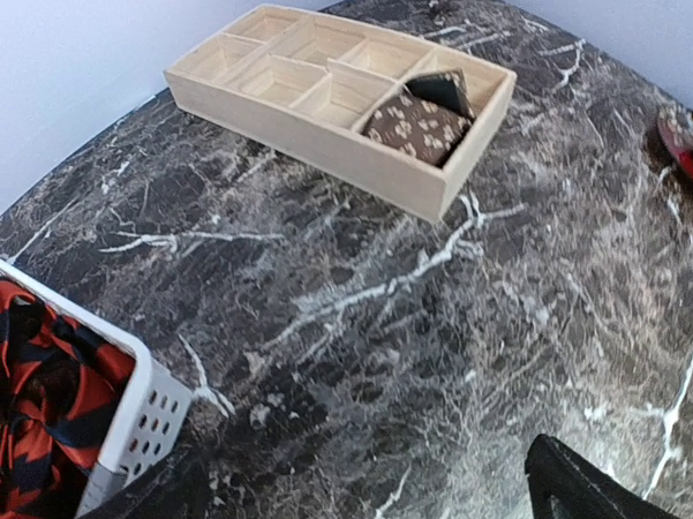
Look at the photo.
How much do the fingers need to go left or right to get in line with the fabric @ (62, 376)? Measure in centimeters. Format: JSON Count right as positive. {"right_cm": -18.6}
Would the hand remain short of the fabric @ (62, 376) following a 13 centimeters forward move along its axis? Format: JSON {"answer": false}
